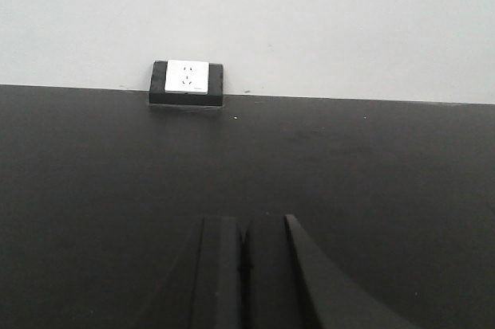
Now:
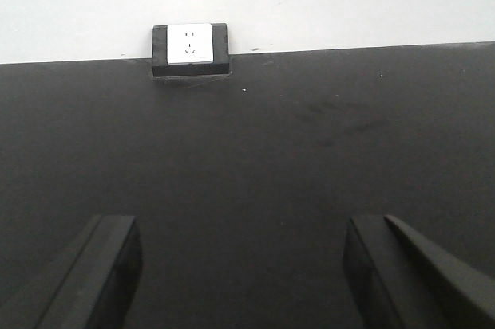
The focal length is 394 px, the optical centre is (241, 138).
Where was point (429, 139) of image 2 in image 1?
[411, 163]
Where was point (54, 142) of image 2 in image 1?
[44, 140]
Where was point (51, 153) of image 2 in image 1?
[39, 147]
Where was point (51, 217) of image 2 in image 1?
[30, 193]
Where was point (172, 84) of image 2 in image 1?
[166, 109]
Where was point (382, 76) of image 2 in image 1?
[365, 118]
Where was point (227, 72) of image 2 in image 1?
[220, 104]
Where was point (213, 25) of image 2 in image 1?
[210, 63]
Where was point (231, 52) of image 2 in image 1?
[224, 91]
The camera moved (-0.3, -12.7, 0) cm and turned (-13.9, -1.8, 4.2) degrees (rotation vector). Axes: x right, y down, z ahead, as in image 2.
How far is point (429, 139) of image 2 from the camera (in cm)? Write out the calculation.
Same point in image 1: (411, 163)
Lens distortion: small
With the camera's turn undone = (411, 163) rotated by (13.9, 1.8, -4.2) degrees = (427, 53)
Shift in y = 53 - 139 = -86 px
Pixels from centre = 53 - 138 = -85 px
Depth = (focal length * move down - pixels from centre * move ahead) / shift = (394 * (-12.7) - (-85) * 0) / (-86) = (-5003.8 - 0) / (-86) = -5003.8 / (-86) = 58.2 cm
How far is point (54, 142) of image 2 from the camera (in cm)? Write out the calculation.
Same point in image 1: (44, 140)
Lens distortion: small
With the camera's turn undone = (44, 140) rotated by (13.9, 1.8, -4.2) degrees = (52, 58)
Shift in y = 58 - 142 = -84 px
Pixels from centre = 58 - 138 = -80 px
Depth = (focal length * move down - pixels from centre * move ahead) / shift = (394 * (-12.7) - (-80) * 0) / (-84) = (-5003.8 - 0) / (-84) = -5003.8 / (-84) = 59.6 cm
